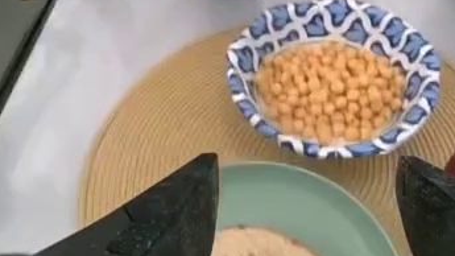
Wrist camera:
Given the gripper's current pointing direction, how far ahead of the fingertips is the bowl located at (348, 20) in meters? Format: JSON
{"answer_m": 0.322}
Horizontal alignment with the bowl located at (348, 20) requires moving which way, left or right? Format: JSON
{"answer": "right"}
